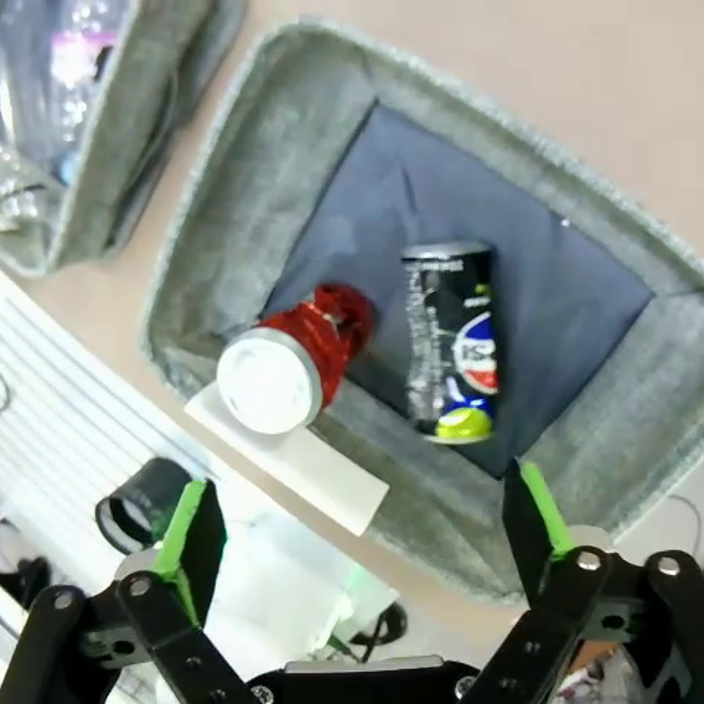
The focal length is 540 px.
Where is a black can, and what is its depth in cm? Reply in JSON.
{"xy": [449, 339], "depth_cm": 28.6}
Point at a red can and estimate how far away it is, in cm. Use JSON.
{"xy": [285, 367], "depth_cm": 23.0}
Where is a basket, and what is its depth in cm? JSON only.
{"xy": [697, 308], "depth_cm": 25.8}
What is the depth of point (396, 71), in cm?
26.3
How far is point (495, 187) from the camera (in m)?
0.296
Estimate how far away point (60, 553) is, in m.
0.722
